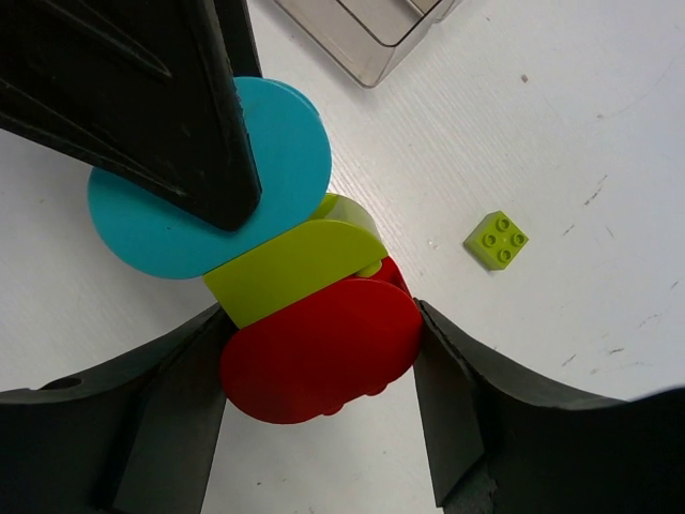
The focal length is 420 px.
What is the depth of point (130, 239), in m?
0.107
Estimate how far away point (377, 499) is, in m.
0.304
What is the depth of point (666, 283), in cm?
35.1
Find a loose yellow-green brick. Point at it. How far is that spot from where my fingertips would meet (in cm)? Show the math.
Where the fingertips would meet: pixel (325, 310), depth ≈ 14.9 cm
Loose yellow-green brick: pixel (497, 238), depth ≈ 30.4 cm
Forward = object depth - fingertip depth = 30.4 - 14.9 = 15.5 cm
Right of the fingertips ≈ 11.8 cm
Down from the fingertips ≈ -3.5 cm
Straight-line distance = √(forward² + right² + down²) = √(15.5² + 11.8² + (-3.5)²) = 19.8 cm
